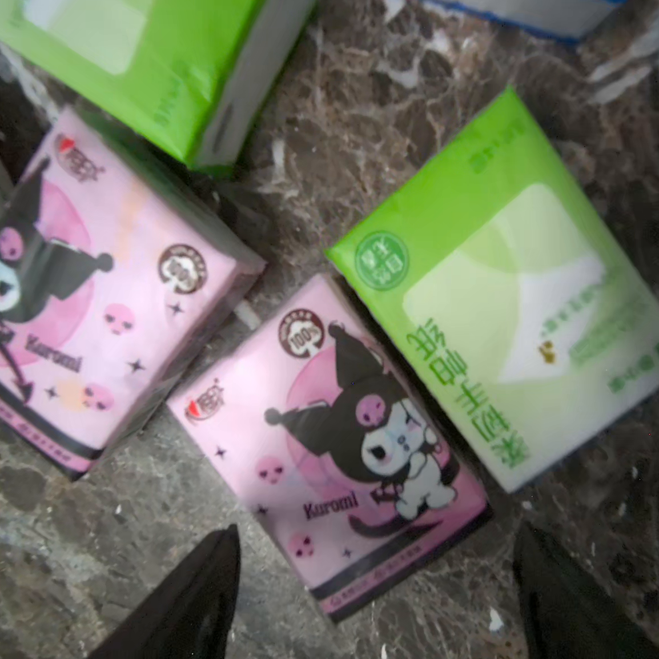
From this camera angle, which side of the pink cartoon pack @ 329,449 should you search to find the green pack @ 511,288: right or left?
right
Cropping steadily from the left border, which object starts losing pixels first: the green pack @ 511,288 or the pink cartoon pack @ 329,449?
the pink cartoon pack
